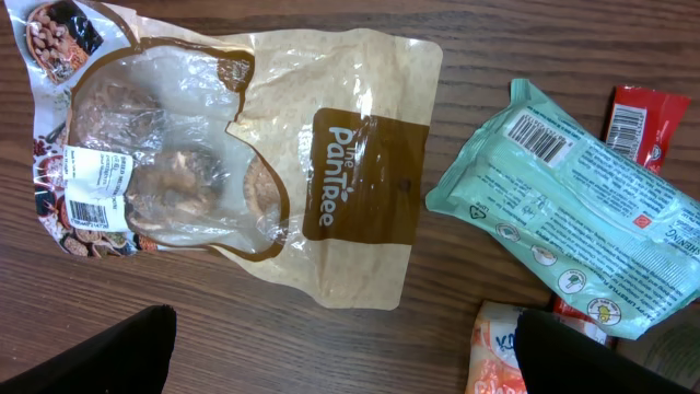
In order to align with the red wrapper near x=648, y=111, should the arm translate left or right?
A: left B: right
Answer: B
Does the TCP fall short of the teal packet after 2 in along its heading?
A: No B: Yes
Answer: B
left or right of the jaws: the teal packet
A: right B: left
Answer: A
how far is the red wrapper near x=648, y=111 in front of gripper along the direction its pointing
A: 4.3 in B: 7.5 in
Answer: A
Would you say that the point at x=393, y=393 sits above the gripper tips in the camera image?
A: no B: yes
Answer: A
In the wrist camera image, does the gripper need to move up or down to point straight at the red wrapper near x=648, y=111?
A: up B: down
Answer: A
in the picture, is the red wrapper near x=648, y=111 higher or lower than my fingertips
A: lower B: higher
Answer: B
